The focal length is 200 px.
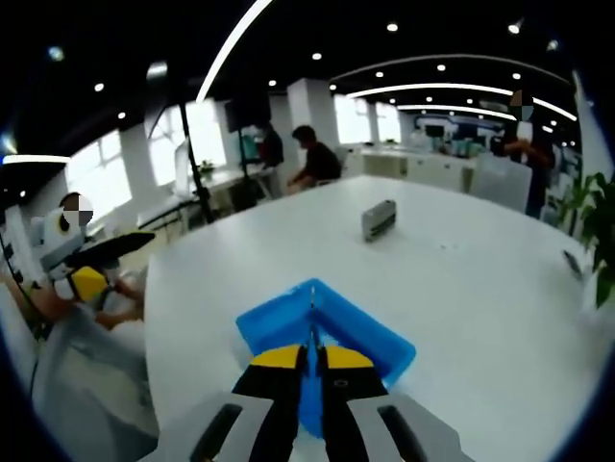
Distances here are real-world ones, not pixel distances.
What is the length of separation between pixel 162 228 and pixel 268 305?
4.343 m

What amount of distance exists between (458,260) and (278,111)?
4770 mm

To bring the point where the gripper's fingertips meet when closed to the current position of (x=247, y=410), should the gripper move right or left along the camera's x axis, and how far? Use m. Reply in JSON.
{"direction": "left", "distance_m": 0.024}

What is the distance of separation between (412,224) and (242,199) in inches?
95.14

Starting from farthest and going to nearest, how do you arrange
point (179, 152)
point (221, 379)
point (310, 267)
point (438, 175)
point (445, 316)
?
1. point (438, 175)
2. point (179, 152)
3. point (310, 267)
4. point (445, 316)
5. point (221, 379)

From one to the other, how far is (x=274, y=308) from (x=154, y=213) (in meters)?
0.760

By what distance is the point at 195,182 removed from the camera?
0.795 meters

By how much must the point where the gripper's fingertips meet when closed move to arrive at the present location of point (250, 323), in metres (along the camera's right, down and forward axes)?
(-0.078, 0.033, 0.104)

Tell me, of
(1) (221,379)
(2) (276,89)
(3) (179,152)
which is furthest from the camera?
(2) (276,89)

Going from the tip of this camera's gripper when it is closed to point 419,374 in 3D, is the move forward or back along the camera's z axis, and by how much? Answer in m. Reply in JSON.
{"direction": "forward", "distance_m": 0.048}

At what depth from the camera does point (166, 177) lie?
10.004 feet

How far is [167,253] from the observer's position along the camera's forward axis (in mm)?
541

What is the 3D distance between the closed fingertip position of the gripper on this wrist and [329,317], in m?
0.145

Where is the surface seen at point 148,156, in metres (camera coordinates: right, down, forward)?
(-3.079, -1.714, 2.671)

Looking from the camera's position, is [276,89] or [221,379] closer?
[221,379]

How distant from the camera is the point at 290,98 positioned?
11.319ft

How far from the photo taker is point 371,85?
12.240 feet

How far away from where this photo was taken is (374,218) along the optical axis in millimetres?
422

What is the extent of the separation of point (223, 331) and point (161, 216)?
60.0 cm

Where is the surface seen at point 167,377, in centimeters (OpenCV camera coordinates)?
(-19.8, 18.2, 18.6)

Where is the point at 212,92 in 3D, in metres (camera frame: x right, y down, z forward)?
(-1.989, -3.130, 2.912)

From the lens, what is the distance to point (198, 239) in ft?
1.972

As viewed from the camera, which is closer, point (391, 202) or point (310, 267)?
point (310, 267)

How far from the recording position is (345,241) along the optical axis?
46.7cm

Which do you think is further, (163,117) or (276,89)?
(276,89)

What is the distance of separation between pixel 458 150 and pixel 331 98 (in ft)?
10.788

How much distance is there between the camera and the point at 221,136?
3426 mm
